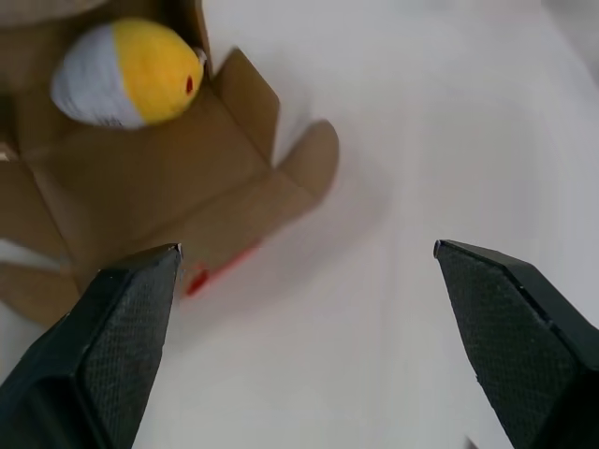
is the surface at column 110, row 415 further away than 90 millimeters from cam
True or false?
False.
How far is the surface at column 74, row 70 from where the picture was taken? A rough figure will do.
Approximately 20 centimeters.
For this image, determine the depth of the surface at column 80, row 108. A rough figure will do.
Approximately 21 centimeters.
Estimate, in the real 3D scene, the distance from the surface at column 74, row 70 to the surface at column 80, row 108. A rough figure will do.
Approximately 2 centimeters.
